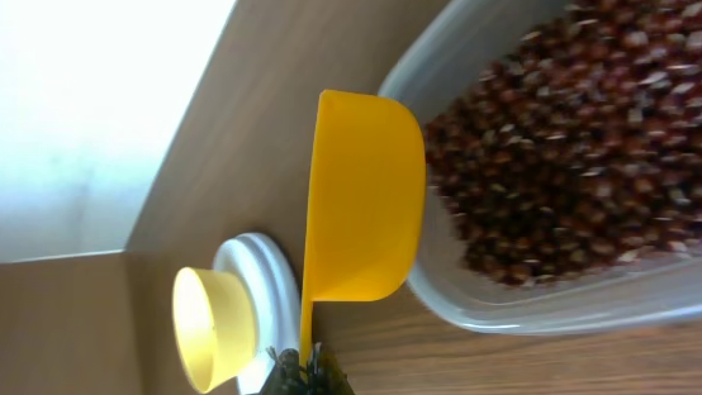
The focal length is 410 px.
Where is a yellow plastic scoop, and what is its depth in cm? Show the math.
Location: (369, 169)
Endpoints: (306, 225), (420, 233)
Size in pixels = √((420 - 306)² + (233 - 225)²) = 114 px
Real size ≈ 3.1 cm
Distance from the camera = focal length · real size / size in pixels = 410 · 3.1 / 114 = 11.1 cm
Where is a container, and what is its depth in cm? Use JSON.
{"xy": [662, 290], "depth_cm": 10.4}
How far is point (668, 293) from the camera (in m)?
0.103
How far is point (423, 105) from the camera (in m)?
0.182
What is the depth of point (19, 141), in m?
0.617
